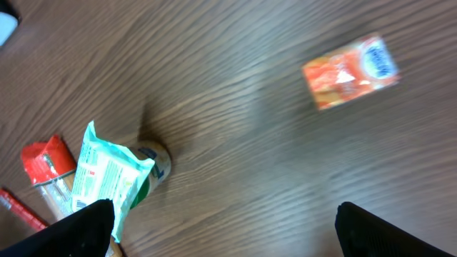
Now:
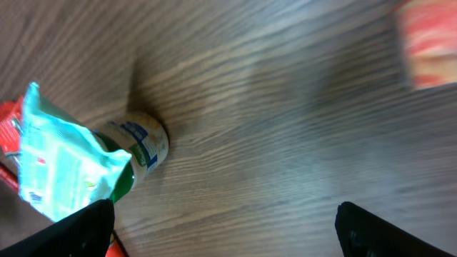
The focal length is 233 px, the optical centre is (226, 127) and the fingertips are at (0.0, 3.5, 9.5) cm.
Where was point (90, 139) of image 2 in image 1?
[128, 154]
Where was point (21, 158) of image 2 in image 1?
[77, 173]
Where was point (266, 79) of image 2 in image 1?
[237, 110]
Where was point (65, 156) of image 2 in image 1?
[112, 166]
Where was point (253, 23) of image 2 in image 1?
[225, 76]
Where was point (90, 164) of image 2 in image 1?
[129, 169]
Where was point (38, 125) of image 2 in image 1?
[95, 147]
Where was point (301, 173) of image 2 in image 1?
[268, 174]
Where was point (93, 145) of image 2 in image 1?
[130, 157]
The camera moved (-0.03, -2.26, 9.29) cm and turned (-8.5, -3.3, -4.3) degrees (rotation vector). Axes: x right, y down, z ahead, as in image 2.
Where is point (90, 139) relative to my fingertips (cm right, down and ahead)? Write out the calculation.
Match in image 1: (128, 154)
Lens distortion: small
Corrected for the turn = (128, 154) rotated by (8.5, 3.3, 4.3) degrees = (143, 112)
Disparity in x = 143 - 90 = 53 px
Pixels from centre = 143 - 226 = -83 px
Depth = (focal length * move right - pixels from centre * move ahead) / disparity = (233 * (-0.03) - (-83) * 9.29) / 53 = (-6.99 - (-771.07)) / 53 = 764.08 / 53 = 14.4 cm
Right of the camera = (x - centre x) * depth / focal length = (90 - 226) * 14.4 / 233 = -8.4 cm
Down from the camera = (y - centre y) * depth / focal length = (139 - 127) * 14.4 / 233 = 0.7 cm
From the fingertips = (right, down, depth) - fingertips = (-8.4, 0.7, 14.4) - (0.0, 3.5, 9.5) = (-8.4, -2.8, 4.9) cm
If I closed now, would that point be between the fingertips? no
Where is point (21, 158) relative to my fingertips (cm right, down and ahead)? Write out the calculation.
Match in image 1: (77, 173)
Lens distortion: small
Corrected for the turn = (77, 173) rotated by (8.5, 3.3, 4.3) degrees = (96, 127)
Disparity in x = 96 - 21 = 75 px
Pixels from centre = 96 - 226 = -130 px
Depth = (focal length * move right - pixels from centre * move ahead) / disparity = (233 * (-0.03) - (-130) * 9.29) / 75 = (-6.99 - (-1207.7)) / 75 = 1200.71 / 75 = 16.0 cm
Right of the camera: about -14.3 cm
Down from the camera: about 2.2 cm
From the fingertips = (right, down, depth) - fingertips = (-14.3, 2.2, 16.0) - (0.0, 3.5, 9.5) = (-14.3, -1.3, 6.5) cm
If I closed now, would that point be between the fingertips? no
